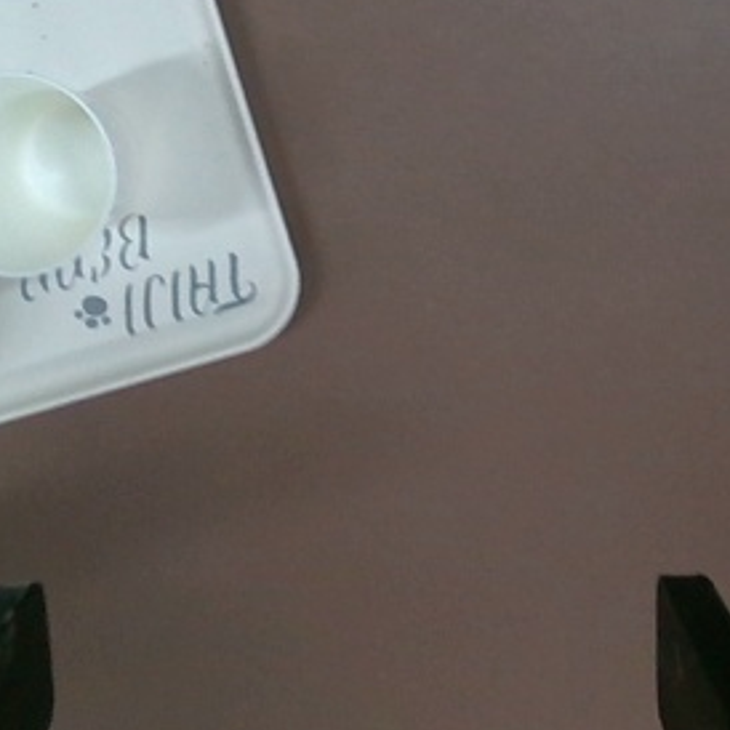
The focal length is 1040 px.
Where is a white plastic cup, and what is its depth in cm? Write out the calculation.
Location: (17, 177)
Edge pixels: (14, 75), (14, 275)
Span in the image = 275 - 75 = 200 px
True span: about 8.0 cm
Depth = focal length * true span / span in the image = 1040 * 8.0 / 200 = 41.6 cm
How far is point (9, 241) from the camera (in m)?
0.419
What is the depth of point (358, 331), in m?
0.478
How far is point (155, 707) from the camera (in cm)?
49.7
